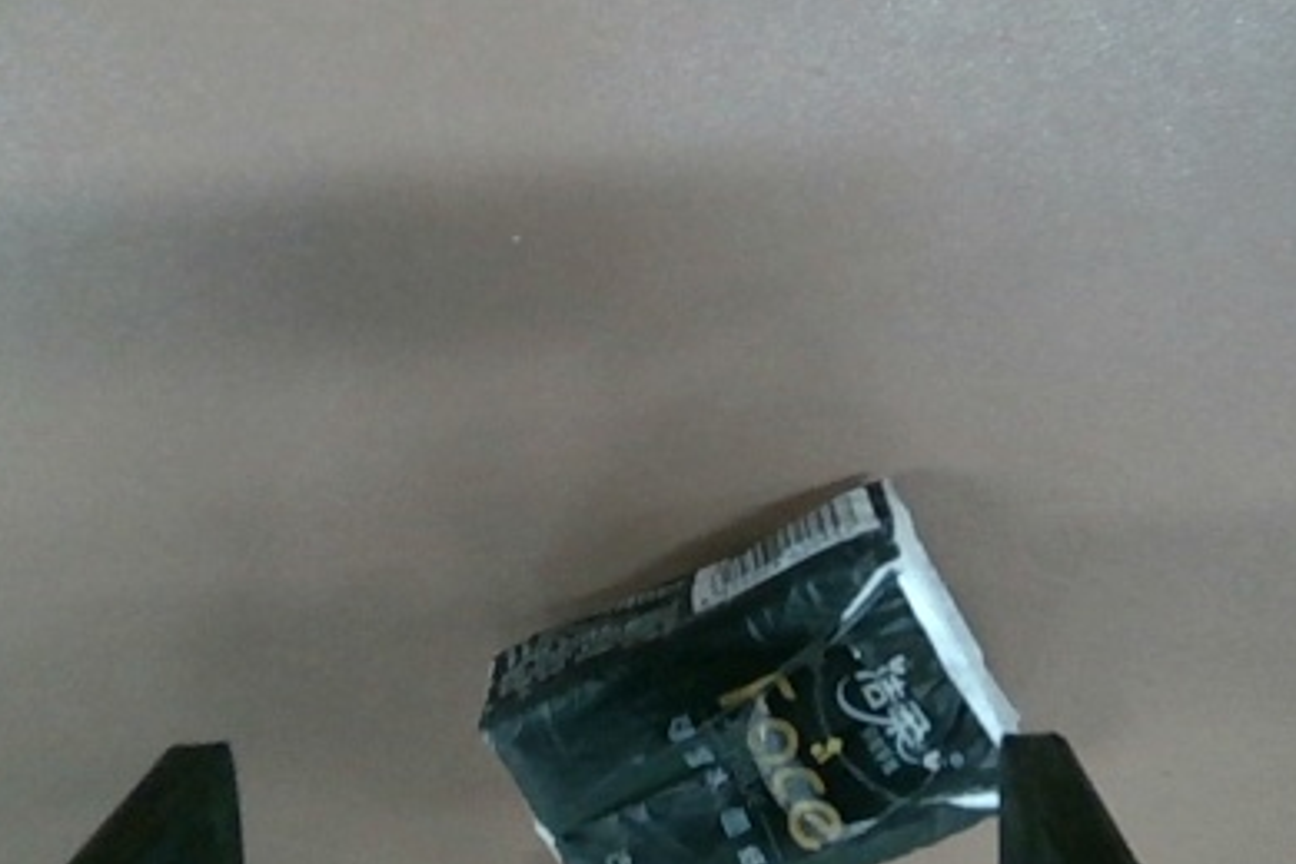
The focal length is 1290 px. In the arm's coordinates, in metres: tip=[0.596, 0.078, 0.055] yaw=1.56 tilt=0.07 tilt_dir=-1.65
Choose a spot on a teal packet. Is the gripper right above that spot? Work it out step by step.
Teal packet: at (782, 719)
Going straight down, the gripper lands at: (649, 656)
Error right in the picture ≈ 0.020 m
Error up in the picture ≈ -0.008 m
Picture right, in the arm's axes = (cos(yaw), sin(yaw)) = (cos(1.56), sin(1.56)) = (0.011, 1.000)
Picture up, in the arm's axes = (-sin(yaw), cos(yaw)) = (-1.000, 0.011)
Move = error right * picture right + error up * picture up = 0.020 * (0.011, 1.000) + (-0.008) * (-1.000, 0.011) = (0.008, 0.020) m
Target = tip + move = (0.596, 0.078) + (0.008, 0.020) = (0.604, 0.098) m
Length of the move = sqrt(0.008^2 + 0.020^2) = 0.022 m
Lined up (within 0.02 m)? 0.022 >= 0.02, so no
